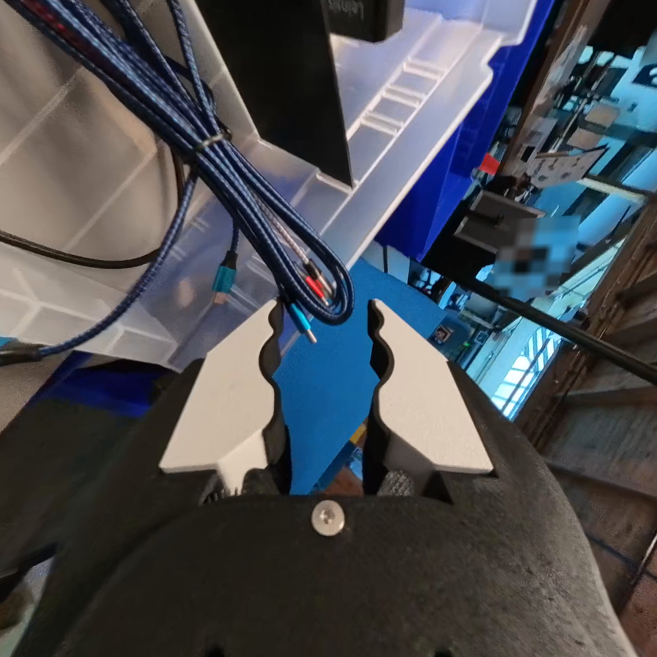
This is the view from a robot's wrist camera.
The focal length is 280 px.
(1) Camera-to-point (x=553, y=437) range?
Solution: Close to 4632 millimeters.
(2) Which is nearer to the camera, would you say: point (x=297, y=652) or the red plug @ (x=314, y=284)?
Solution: The closer one is point (x=297, y=652).
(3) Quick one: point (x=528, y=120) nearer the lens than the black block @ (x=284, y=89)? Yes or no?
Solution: no
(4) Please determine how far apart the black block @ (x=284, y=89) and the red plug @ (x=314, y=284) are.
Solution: Best guess: 91 millimeters.
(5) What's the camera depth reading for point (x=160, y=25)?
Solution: 117 millimeters or so.
